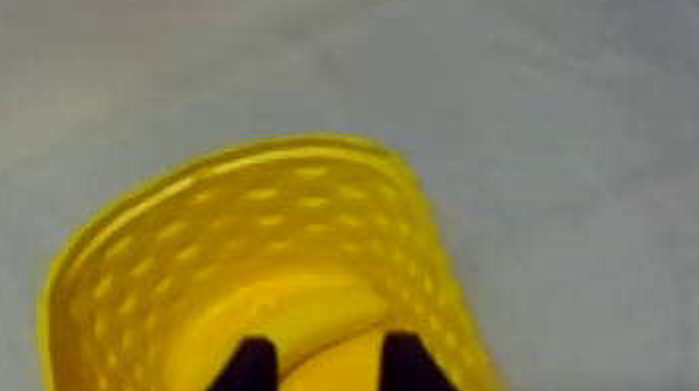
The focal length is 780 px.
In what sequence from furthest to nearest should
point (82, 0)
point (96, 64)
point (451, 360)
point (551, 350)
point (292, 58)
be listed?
point (292, 58) > point (96, 64) > point (82, 0) > point (551, 350) > point (451, 360)

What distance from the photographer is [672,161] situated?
1.415ft

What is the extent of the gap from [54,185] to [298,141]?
223 mm

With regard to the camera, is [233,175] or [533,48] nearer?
[233,175]

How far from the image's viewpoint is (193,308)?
42.0 centimetres

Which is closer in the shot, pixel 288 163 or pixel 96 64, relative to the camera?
pixel 288 163

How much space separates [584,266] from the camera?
16.07 inches

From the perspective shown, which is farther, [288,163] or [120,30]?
[120,30]

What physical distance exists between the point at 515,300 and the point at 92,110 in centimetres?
30.0

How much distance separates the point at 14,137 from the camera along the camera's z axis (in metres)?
0.49

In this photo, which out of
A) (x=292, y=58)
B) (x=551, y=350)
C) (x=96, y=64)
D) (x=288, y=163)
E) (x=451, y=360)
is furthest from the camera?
(x=292, y=58)

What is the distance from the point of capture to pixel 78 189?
1.593 ft

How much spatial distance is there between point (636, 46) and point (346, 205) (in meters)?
0.23

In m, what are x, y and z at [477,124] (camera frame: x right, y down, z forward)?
(0.077, -0.043, 0.463)

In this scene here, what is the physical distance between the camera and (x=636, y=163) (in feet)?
1.42

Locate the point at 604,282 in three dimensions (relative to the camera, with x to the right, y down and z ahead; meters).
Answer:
(0.139, 0.047, 0.402)

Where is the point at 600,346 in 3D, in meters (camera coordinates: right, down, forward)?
(0.132, 0.079, 0.385)

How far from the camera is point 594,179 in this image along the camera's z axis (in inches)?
17.06

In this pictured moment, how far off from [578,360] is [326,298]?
14.0 cm

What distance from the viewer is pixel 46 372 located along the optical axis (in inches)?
12.00

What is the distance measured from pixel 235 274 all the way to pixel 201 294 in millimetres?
22

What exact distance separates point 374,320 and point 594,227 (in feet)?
0.44

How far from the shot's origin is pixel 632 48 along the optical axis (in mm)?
474
